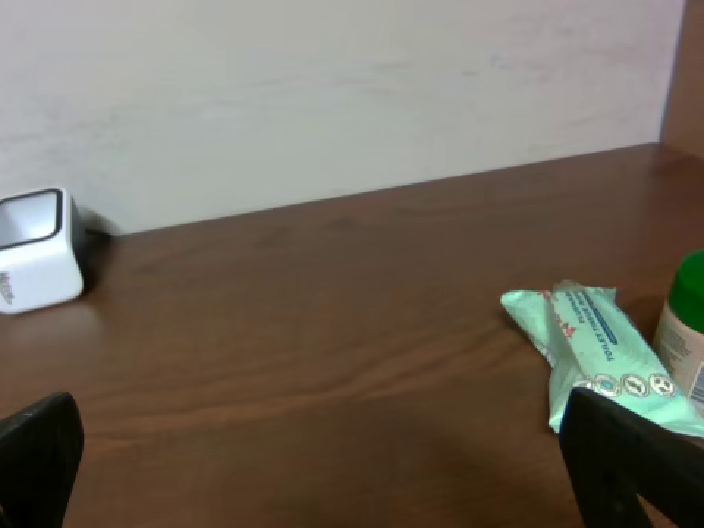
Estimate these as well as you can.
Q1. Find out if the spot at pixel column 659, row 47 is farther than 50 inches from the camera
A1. no

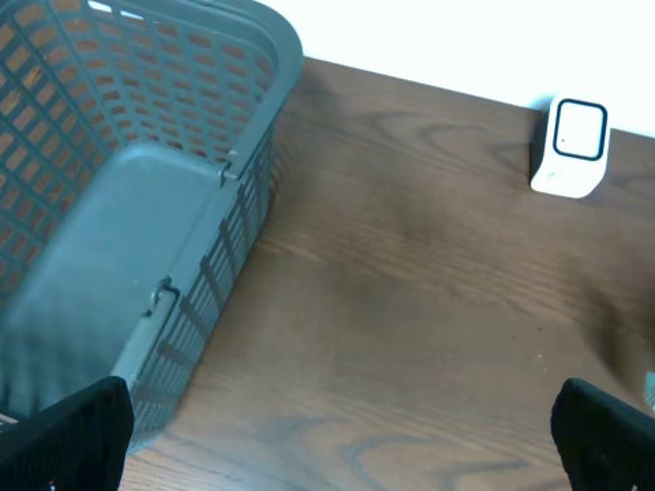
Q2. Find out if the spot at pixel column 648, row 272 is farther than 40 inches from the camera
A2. no

